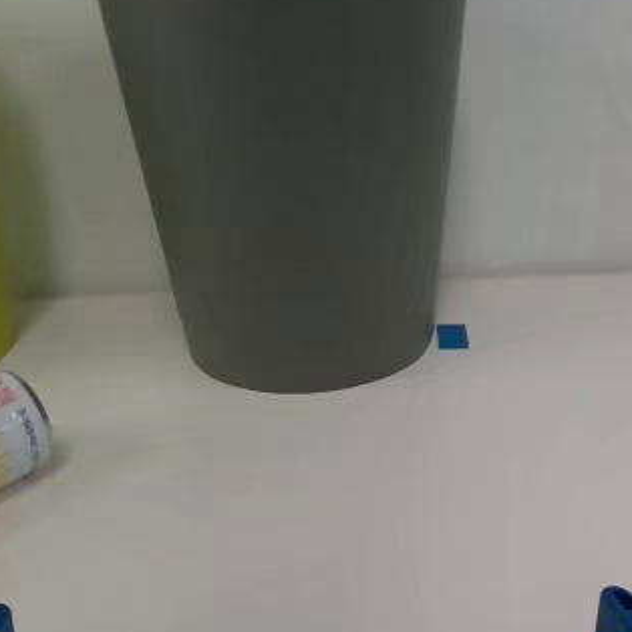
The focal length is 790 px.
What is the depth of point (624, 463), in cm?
36.8
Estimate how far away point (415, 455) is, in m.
0.385
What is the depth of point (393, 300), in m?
0.437
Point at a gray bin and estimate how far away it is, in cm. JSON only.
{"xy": [294, 139], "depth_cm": 37.2}
